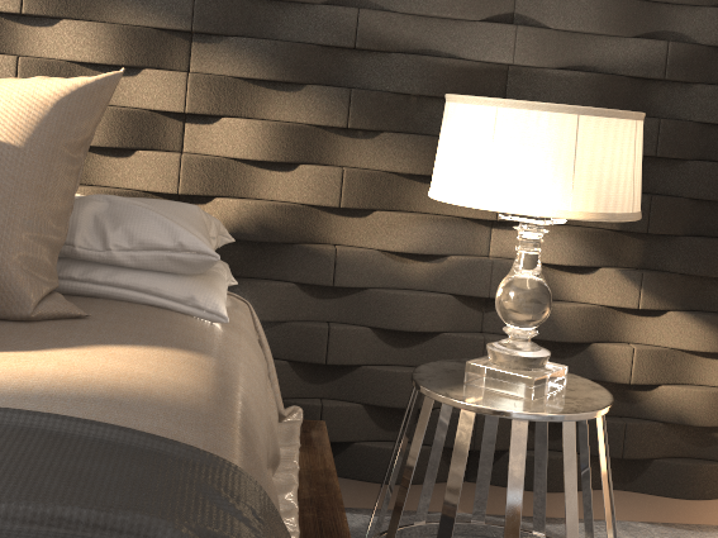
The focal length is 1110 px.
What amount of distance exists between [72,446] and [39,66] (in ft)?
4.91

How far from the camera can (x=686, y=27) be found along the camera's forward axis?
9.24 feet

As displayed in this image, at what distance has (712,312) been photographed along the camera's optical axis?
2.96m

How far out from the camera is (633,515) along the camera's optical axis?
3.09 meters

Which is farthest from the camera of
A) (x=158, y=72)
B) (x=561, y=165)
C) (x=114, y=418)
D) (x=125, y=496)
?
(x=158, y=72)

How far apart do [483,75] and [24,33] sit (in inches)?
44.5

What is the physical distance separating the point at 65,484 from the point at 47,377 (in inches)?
17.9

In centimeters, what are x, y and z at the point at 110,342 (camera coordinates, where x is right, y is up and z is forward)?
(-43, -13, 196)

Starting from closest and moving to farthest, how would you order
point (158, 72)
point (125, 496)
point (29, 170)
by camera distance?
1. point (125, 496)
2. point (29, 170)
3. point (158, 72)

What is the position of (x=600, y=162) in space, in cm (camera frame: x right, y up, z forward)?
(49, 21, 222)

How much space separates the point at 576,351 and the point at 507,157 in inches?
34.4

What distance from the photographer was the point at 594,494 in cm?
307

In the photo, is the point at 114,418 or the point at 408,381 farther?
the point at 408,381

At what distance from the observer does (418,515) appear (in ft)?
9.28

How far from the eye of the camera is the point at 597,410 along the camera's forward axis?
2362 millimetres

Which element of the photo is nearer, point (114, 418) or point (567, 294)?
point (114, 418)

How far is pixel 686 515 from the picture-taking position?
310 cm

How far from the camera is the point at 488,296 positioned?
9.35 feet

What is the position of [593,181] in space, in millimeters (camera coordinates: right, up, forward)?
(470, 175, 2219)

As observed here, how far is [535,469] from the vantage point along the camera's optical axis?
279 centimetres

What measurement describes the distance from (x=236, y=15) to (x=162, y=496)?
5.35 ft

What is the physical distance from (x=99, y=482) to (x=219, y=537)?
0.17m
